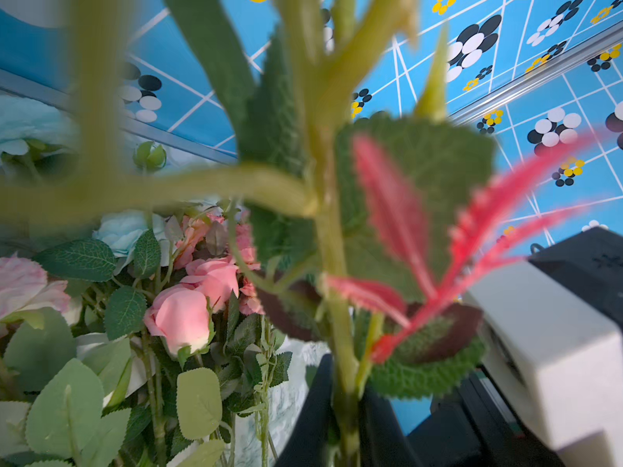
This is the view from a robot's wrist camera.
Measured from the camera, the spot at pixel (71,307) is 9 in away.
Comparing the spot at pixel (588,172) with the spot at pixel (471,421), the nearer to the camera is the spot at pixel (471,421).
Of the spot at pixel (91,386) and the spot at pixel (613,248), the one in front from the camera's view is the spot at pixel (613,248).
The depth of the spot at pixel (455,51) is 18 in.
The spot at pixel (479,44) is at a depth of 18 in.
